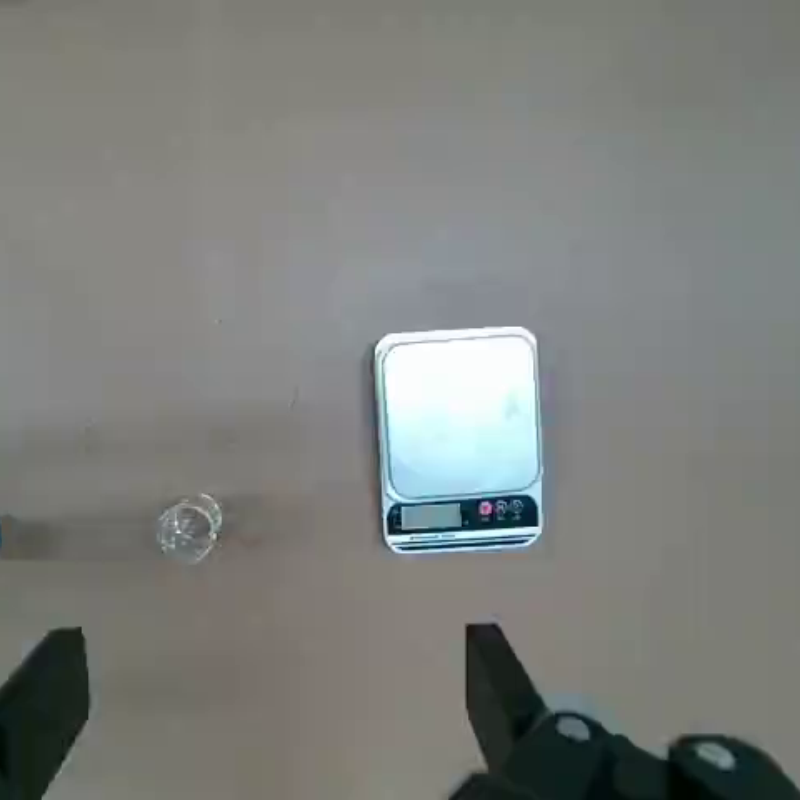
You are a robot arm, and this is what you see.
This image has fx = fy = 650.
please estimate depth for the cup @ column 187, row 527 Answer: approx. 24.1 in
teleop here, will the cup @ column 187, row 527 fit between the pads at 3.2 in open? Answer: yes
